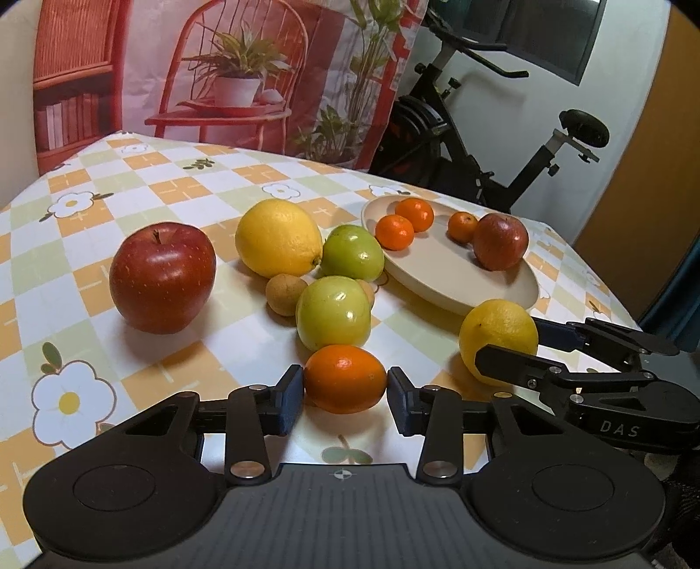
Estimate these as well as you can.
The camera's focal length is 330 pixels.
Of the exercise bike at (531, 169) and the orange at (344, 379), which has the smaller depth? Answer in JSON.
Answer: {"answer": "orange"}
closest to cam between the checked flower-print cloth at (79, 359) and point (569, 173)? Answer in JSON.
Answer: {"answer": "checked flower-print cloth at (79, 359)"}
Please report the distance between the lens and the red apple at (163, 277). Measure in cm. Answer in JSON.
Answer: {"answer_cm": 14}
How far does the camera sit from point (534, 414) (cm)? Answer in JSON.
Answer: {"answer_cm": 8}
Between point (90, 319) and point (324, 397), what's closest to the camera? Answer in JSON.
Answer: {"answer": "point (324, 397)"}
